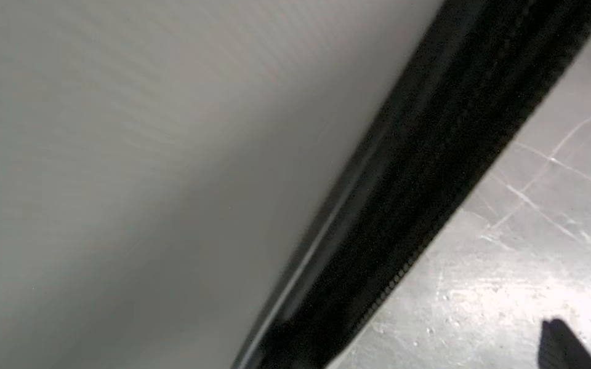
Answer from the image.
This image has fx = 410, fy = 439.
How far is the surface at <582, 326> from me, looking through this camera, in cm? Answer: 16.3 centimeters or so.
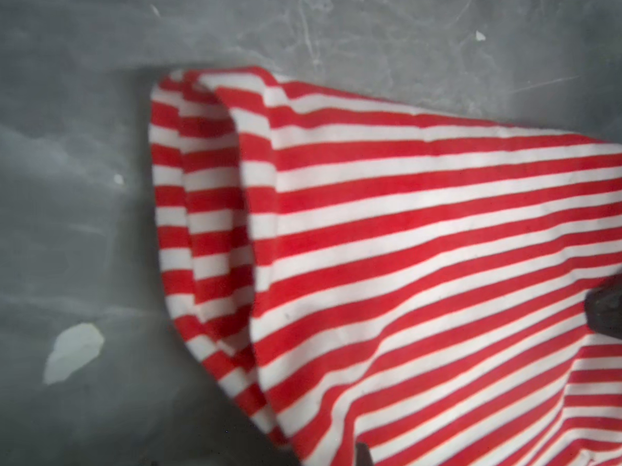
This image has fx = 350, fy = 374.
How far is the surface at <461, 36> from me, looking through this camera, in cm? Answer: 14.6 centimeters or so.
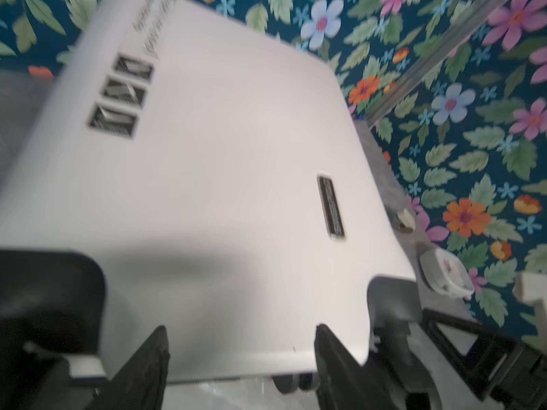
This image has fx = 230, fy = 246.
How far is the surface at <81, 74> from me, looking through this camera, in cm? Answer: 14.9 centimeters or so.
